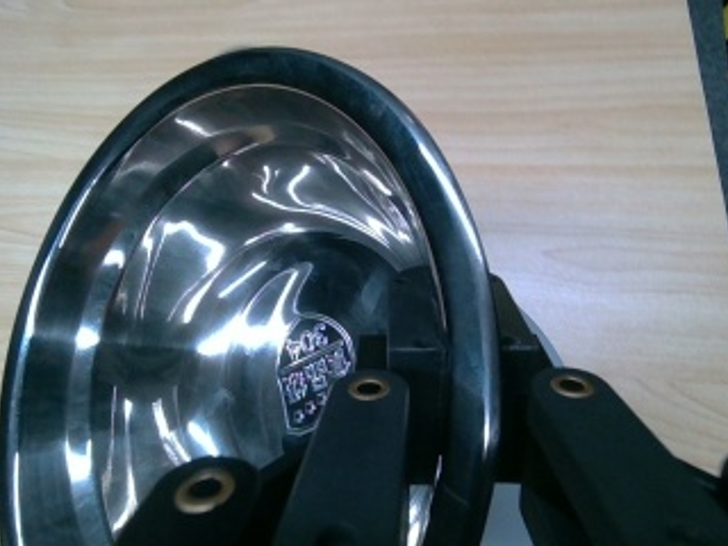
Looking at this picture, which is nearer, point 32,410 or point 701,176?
point 32,410

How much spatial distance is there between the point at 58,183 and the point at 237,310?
175 millimetres

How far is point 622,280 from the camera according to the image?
8.11 inches

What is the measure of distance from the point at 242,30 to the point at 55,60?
12.2 cm

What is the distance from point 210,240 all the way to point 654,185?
19.6cm

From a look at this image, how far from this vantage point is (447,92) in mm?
263

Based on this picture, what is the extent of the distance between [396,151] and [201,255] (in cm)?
11.2

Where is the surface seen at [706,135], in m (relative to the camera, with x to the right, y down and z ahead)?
(0.167, -0.067, 0.227)

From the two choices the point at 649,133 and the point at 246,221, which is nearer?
the point at 246,221

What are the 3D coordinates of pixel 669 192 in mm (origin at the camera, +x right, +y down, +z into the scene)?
(142, -37, 217)

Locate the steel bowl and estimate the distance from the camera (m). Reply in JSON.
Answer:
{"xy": [228, 331], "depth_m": 0.179}

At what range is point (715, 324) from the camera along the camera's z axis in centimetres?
19.2

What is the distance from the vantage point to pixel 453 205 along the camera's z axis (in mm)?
80

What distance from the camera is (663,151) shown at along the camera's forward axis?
0.743 ft

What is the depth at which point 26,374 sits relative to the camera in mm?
155

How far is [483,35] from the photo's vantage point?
0.274m

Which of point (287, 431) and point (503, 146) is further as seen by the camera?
point (503, 146)

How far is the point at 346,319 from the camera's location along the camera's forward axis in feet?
0.532
